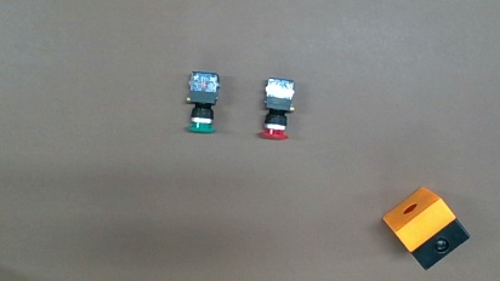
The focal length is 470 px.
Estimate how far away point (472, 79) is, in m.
0.629
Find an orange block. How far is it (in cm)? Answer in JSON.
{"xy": [421, 216], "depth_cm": 58.0}
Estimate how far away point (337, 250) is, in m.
0.664
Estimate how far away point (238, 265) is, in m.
0.667
